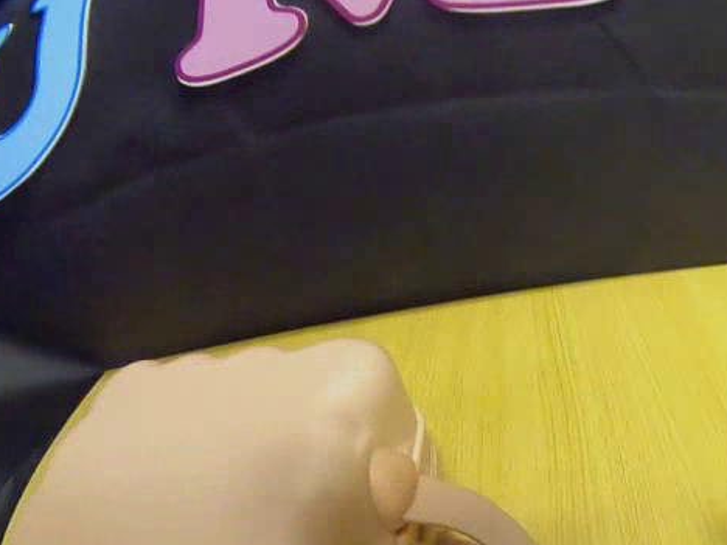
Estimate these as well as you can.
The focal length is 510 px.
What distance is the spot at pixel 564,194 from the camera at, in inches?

17.0

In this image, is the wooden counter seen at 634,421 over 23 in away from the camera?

No

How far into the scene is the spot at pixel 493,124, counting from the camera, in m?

0.403

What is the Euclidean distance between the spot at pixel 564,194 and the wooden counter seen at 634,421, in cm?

24.7

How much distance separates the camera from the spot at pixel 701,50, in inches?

12.3

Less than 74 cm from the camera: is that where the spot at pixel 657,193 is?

Yes

